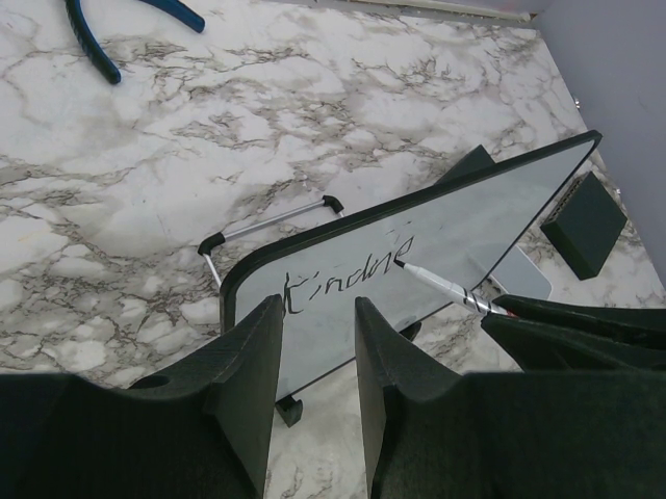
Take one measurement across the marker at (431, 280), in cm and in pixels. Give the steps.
Physical size ~ 6.4 cm
Opposite edges: (394, 262), (495, 313)
Apparent size = sqrt((495 - 394)**2 + (313 - 262)**2) = 113 px
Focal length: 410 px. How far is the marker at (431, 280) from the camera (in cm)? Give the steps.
Distance = focal length * physical size / apparent size = 410 * 6.4 / 113 = 23.2 cm
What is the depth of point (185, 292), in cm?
34.1
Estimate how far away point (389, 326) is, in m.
0.110
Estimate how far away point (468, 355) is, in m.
0.453
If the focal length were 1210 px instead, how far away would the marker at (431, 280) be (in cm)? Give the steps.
Distance = focal length * physical size / apparent size = 1210 * 6.4 / 113 = 68.5 cm
